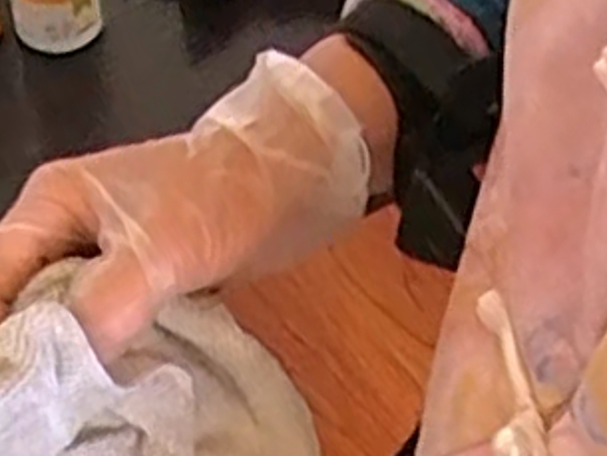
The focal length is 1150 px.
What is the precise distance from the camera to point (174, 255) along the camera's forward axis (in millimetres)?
336

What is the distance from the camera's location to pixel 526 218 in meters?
0.304

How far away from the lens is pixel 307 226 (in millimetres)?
380

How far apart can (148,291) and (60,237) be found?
0.119 feet

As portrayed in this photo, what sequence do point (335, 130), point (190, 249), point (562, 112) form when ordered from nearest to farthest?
point (562, 112) → point (190, 249) → point (335, 130)

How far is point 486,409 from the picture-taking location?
32.4 centimetres

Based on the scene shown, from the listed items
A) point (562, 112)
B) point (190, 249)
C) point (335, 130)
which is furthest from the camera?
point (335, 130)

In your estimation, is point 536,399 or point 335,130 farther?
point 335,130

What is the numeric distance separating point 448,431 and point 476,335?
2.9cm

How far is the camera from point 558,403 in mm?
303

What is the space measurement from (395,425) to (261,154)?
109.5 cm

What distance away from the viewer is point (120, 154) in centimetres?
35.8

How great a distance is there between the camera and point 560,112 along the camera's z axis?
0.292 m

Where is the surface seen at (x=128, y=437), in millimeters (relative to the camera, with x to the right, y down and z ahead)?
(-57, 68, 374)

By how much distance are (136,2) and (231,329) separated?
1.351 feet

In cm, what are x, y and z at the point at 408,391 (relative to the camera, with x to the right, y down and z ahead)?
(12.9, 20.1, 142.4)

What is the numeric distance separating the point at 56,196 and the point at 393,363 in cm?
109.5

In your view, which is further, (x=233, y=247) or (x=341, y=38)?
(x=341, y=38)

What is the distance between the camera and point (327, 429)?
139.4 centimetres

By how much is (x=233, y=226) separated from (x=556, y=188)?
101mm

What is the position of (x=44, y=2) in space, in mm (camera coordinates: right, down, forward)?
(-143, -125, 632)

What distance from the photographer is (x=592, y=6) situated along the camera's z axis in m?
0.274
